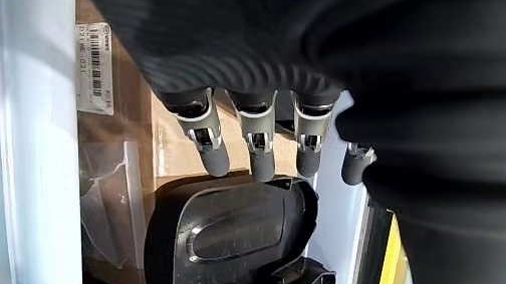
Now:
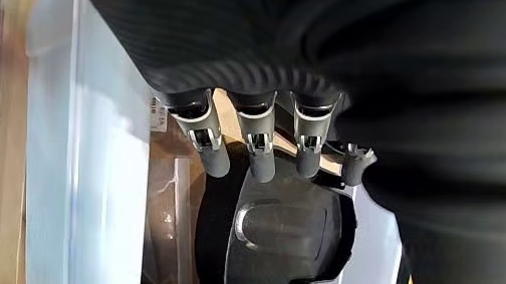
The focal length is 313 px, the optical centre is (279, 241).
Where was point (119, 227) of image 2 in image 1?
[50, 209]
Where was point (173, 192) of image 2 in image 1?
[124, 175]
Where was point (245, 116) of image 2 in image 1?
on the gripper
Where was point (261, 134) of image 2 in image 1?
on the gripper
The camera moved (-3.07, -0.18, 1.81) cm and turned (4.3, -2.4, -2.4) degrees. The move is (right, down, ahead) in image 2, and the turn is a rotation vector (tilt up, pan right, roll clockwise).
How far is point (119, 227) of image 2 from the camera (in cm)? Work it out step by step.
Match in image 1: (50, 209)
Lens distortion: small
Corrected for the turn = (50, 209) rotated by (-4.3, 2.4, 2.4) degrees = (72, 224)
Parallax in x = 72 − 119 = -47 px
Pixels from centre = 72 − 279 = -207 px
Depth = (focal length × move right − pixels from centre × move ahead) ÷ parallax = (313 × (-3.07) − (-207) × 1.81) ÷ (-47) = (-960.91 − (-374.67)) ÷ (-47) = -586.24 ÷ (-47) = 12.5 cm
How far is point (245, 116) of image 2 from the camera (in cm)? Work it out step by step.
Match in image 1: it moves with the camera, so can't triangulate
Depth ≈ 13.7 cm
